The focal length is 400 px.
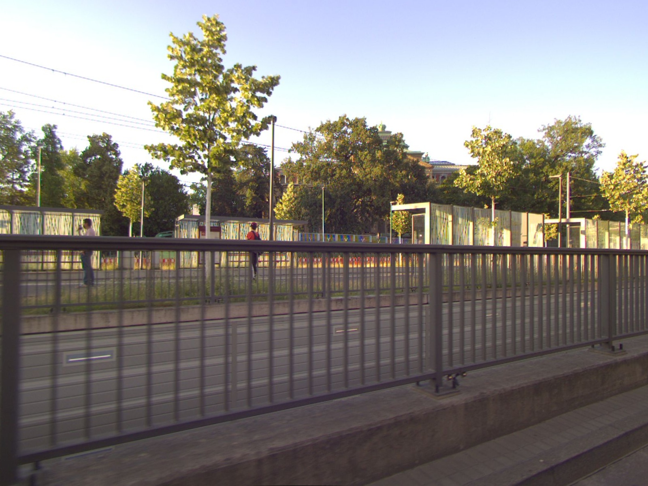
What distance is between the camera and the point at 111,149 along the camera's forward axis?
58652 millimetres

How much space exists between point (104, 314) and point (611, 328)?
6810 mm

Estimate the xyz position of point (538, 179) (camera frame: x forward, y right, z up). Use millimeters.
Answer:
(66362, 34386, 9867)

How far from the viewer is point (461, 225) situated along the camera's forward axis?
1564cm

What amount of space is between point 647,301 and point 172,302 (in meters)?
6.91

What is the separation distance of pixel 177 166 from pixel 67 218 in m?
12.8

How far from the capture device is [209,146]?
8.42 m

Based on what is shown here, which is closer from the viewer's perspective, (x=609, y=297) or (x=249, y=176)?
(x=609, y=297)

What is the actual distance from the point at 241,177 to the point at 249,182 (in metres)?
1.90

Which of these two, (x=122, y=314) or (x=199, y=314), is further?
(x=199, y=314)

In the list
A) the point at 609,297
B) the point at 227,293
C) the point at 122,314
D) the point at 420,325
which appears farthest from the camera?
the point at 420,325

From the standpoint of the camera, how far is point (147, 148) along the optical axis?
9.06m

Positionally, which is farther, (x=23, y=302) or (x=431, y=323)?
(x=431, y=323)

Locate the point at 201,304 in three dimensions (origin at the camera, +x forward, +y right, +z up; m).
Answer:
(7.05, -2.20, -1.07)

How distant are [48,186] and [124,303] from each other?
185ft

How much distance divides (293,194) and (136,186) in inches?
380

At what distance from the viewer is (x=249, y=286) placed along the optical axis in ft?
30.0

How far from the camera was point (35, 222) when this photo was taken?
58.5 feet

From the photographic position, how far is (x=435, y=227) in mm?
14897

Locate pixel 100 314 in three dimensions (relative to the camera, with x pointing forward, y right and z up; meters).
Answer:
(6.15, -3.56, -1.09)

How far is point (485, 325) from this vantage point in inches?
446

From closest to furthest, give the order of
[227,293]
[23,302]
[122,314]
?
[122,314], [23,302], [227,293]

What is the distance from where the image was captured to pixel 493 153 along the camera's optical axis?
13.4 metres
